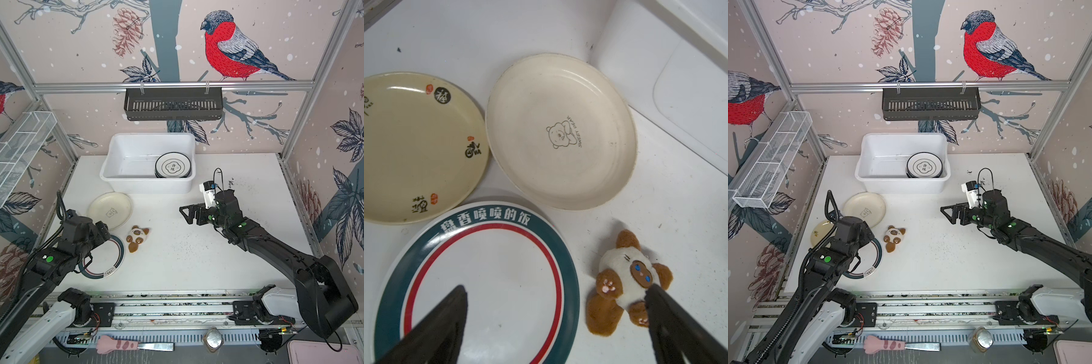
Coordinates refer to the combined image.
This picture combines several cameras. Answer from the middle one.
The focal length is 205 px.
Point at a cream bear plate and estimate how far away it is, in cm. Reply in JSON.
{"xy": [562, 132], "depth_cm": 27.5}
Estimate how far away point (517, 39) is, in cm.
29.5
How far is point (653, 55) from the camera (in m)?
0.236
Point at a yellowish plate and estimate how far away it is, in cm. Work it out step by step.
Position in the image: (397, 148)
Opposite edges: (383, 73), (410, 223)
Size in pixels = √((410 - 383)² + (223 - 73)²) = 152 px
Actual size ≈ 14.9 cm
Depth = focal length × actual size / size in pixels = 205 × 14.9 / 152 = 20.1 cm
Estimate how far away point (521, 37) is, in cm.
29.9
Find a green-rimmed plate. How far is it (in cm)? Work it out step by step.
Position in the image: (486, 277)
Opposite edges: (385, 282), (577, 282)
Size in pixels = 577 - 385 = 192 px
Actual size ≈ 17.7 cm
Depth = focal length × actual size / size in pixels = 205 × 17.7 / 192 = 18.9 cm
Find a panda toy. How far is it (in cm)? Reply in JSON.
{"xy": [627, 280], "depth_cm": 21.7}
